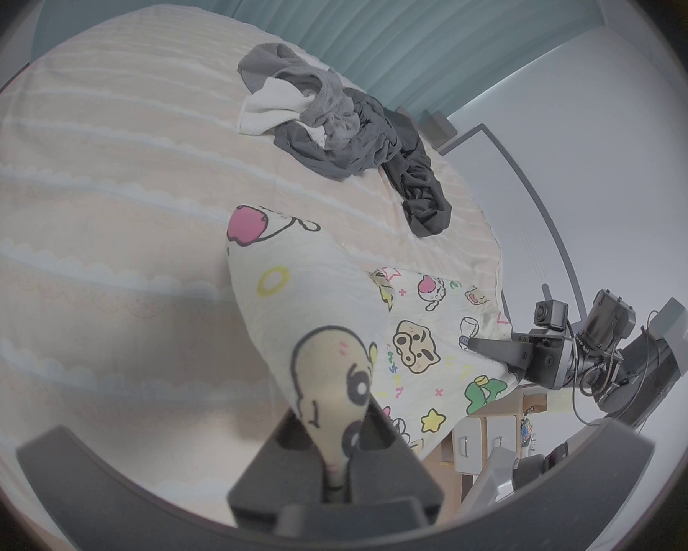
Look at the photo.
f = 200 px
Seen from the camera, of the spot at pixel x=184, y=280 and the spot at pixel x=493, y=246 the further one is the spot at pixel x=493, y=246.
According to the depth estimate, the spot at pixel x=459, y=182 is 89 centimeters from the camera.
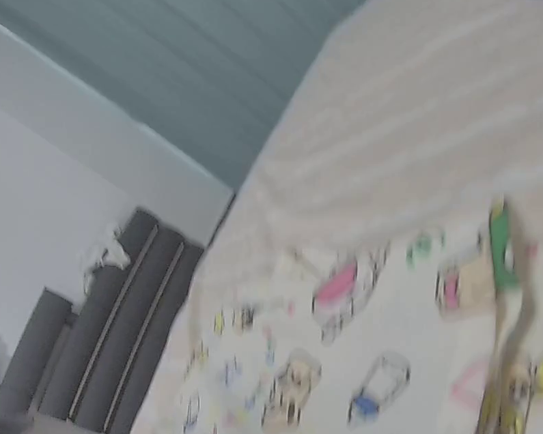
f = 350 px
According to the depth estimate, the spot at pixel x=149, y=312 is 192 centimeters from the camera.
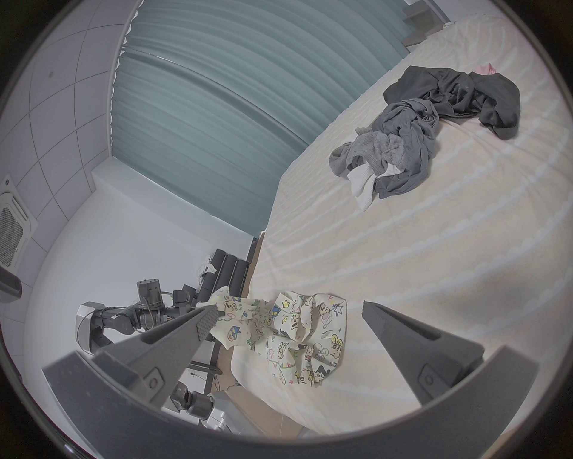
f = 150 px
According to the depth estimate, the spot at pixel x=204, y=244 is 207 centimeters from the camera.
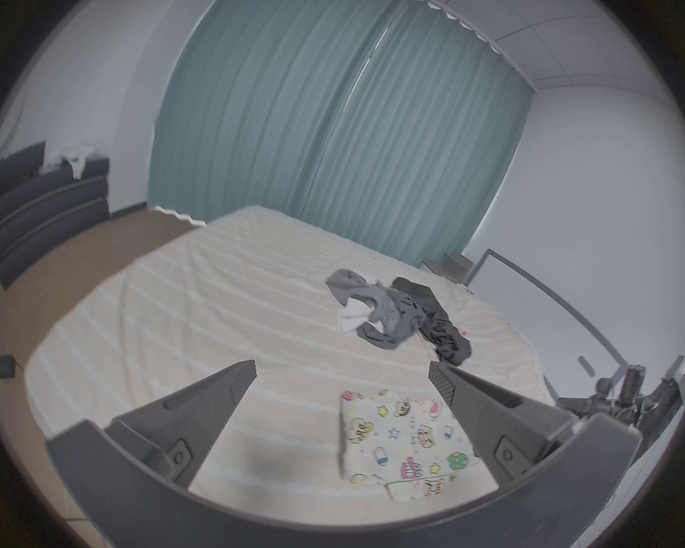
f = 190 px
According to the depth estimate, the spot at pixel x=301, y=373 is 36 centimeters from the camera.
